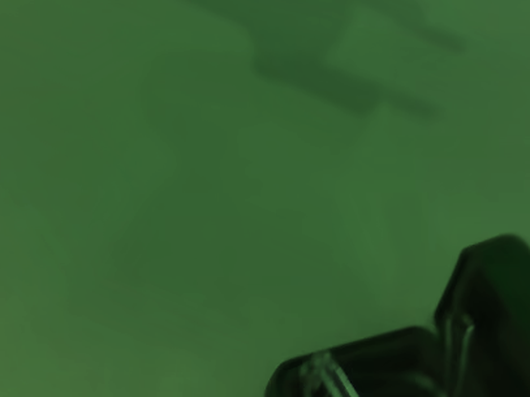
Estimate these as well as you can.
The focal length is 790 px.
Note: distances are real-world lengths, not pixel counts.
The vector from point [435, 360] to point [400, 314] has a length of 0.032 m.
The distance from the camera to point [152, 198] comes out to 0.303 m.
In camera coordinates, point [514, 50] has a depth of 0.424 m.
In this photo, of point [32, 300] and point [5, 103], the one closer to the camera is point [32, 300].
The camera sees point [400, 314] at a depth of 0.303 m.
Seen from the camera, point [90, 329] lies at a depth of 0.264 m.
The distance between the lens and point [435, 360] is 0.273 m.
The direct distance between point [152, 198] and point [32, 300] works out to 0.062 m.
